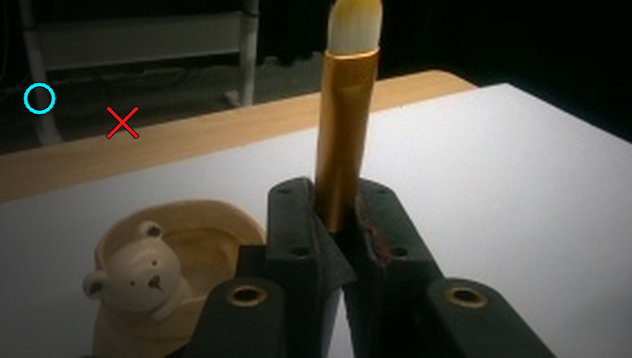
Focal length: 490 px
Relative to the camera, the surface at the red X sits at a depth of 178 cm.
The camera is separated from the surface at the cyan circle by 145 cm.
